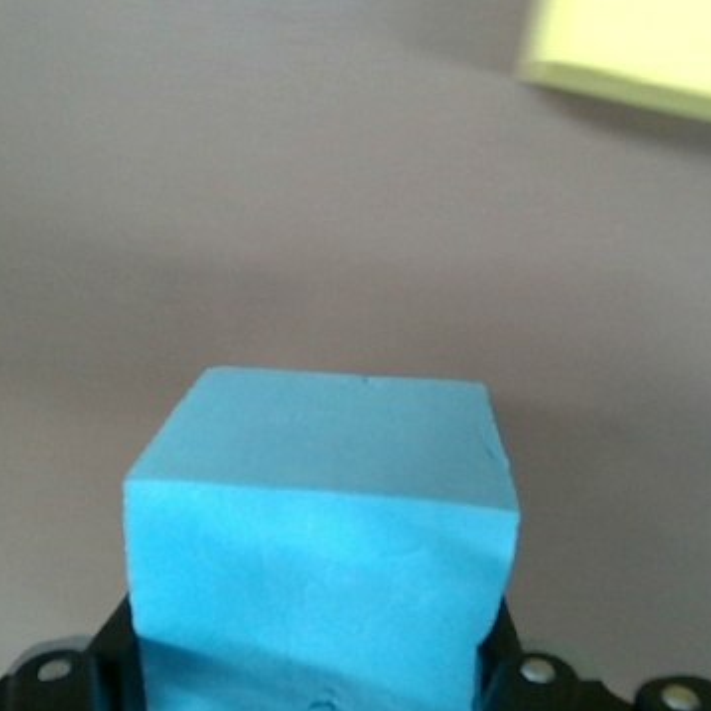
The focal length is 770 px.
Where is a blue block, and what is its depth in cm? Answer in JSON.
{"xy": [320, 523], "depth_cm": 11.5}
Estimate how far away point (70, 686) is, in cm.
11.0
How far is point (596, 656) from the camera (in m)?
0.284
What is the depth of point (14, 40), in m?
0.258
